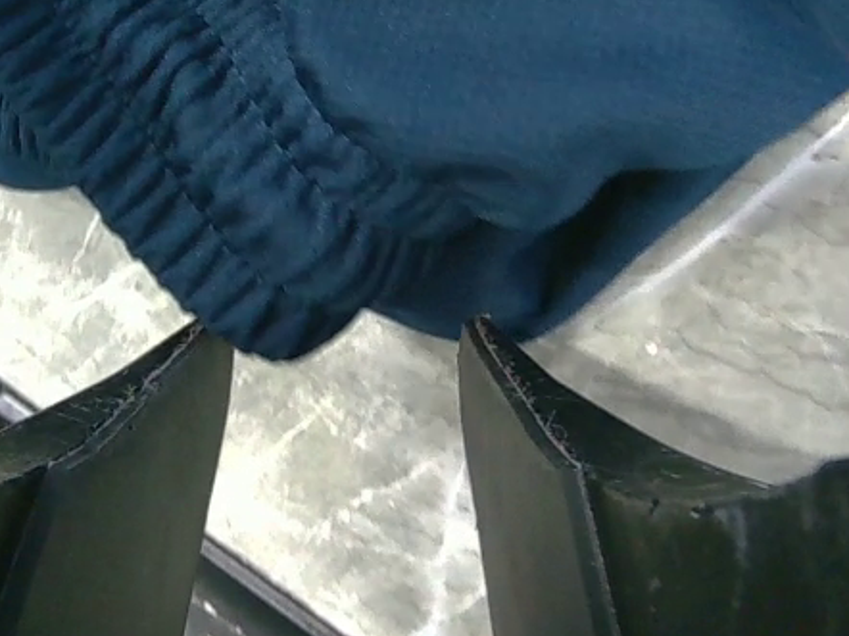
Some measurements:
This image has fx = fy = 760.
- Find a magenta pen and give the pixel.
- Not in this picture
